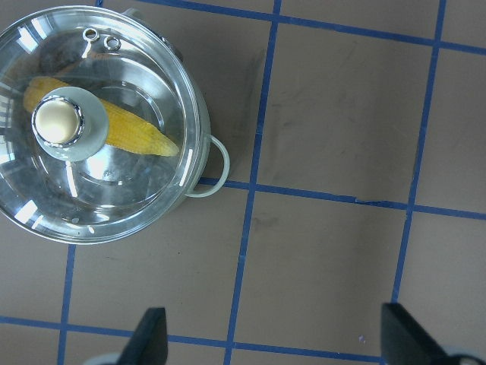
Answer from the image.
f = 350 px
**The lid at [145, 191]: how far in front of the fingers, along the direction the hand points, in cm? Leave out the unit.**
26.6

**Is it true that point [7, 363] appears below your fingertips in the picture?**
yes

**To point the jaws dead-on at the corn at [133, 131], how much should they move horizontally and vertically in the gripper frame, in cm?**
14.2 to the left; 9.4 up

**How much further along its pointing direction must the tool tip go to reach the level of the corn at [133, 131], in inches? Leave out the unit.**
10.1

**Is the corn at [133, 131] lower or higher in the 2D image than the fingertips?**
higher

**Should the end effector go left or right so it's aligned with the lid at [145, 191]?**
left

